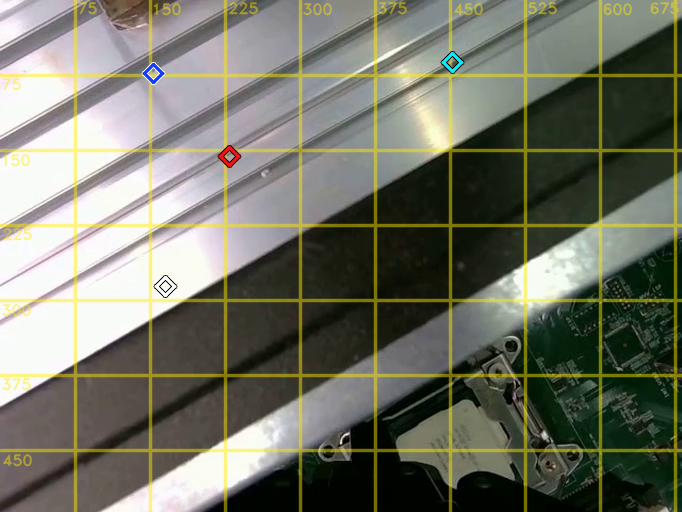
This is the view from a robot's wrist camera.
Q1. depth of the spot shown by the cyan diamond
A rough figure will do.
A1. Approximately 212 mm

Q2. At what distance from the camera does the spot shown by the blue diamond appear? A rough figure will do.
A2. Approximately 213 mm

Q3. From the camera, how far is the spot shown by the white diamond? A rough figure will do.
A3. Approximately 212 mm

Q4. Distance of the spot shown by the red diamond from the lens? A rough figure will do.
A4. Approximately 213 mm

